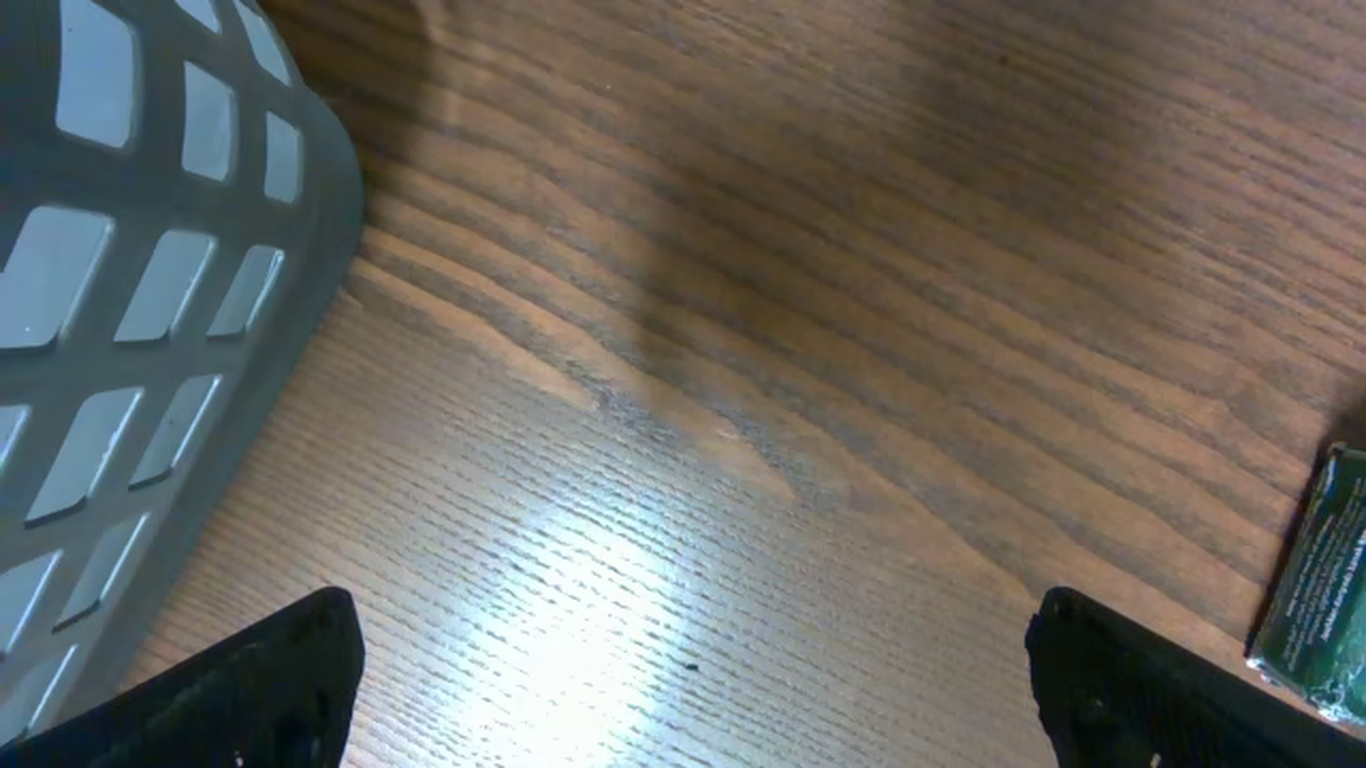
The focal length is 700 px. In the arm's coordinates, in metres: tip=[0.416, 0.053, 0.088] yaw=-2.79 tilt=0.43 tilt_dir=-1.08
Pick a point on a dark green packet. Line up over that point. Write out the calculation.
Dark green packet: pixel (1307, 658)
Going straight down, the gripper lands at: (708, 495)
Error right in the picture ≈ 0.151 m
Error up in the picture ≈ -0.034 m
Picture right, in the arm's axes = (cos(yaw), sin(yaw)) = (cos(-2.79), sin(-2.79)) = (-0.939, -0.344)
Picture up, in the arm's axes = (-sin(yaw), cos(yaw)) = (0.344, -0.939)
Move = error right · picture right + error up · picture up = 0.151 · (-0.939, -0.344) + (-0.034) · (0.344, -0.939) = (-0.153, -0.020) m
Goal = tip + move = (0.416, 0.053) + (-0.153, -0.020) = (0.263, 0.033) m
Distance to move = √((-0.153)² + (-0.020)²) = 0.154 m
Lined up to begin with (within 0.02 m)? 0.154 ≥ 0.02, so no
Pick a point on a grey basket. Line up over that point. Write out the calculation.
Grey basket: pixel (182, 173)
Going straight down, the gripper lands at: (708, 495)
Error right in the picture ≈ -0.090 m
Error up in the picture ≈ 0.069 m
Picture right, in the arm's axes = (cos(yaw), sin(yaw)) = (cos(-2.79), sin(-2.79)) = (-0.939, -0.344)
Picture up, in the arm's axes = (-sin(yaw), cos(yaw)) = (0.344, -0.939)
Move = error right · picture right + error up · picture up = -0.090 · (-0.939, -0.344) + 0.069 · (0.344, -0.939) = (0.108, -0.034) m
Goal = tip + move = (0.416, 0.053) + (0.108, -0.034) = (0.524, 0.019) m
Distance to move = √(0.108² + (-0.034)²) = 0.113 m
Lined up to begin with (within 0.02 m)? 0.113 ≥ 0.02, so no
